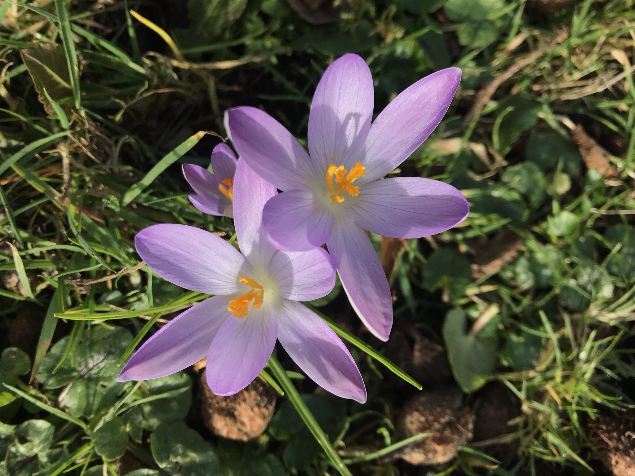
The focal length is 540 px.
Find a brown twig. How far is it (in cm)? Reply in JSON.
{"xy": [508, 73], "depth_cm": 18.4}
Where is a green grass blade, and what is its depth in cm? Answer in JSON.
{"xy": [129, 313], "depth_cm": 13.2}
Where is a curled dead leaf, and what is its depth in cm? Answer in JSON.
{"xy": [592, 152], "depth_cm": 18.8}
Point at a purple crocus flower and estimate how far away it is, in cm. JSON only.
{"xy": [352, 176], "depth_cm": 12.6}
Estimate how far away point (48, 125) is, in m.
0.159
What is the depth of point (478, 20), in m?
0.179
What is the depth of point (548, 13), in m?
0.191
